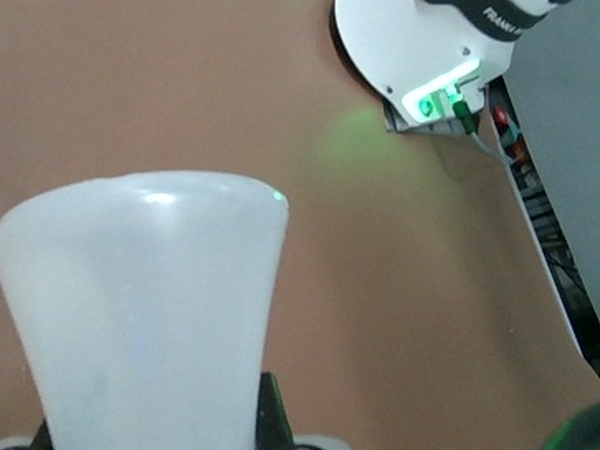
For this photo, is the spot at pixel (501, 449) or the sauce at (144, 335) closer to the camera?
the sauce at (144, 335)
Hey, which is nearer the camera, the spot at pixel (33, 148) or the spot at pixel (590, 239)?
the spot at pixel (33, 148)
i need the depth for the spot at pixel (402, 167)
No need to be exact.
around 62 cm
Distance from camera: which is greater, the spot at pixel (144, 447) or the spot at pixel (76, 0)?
the spot at pixel (76, 0)
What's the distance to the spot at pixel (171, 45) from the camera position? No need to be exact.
around 46 cm
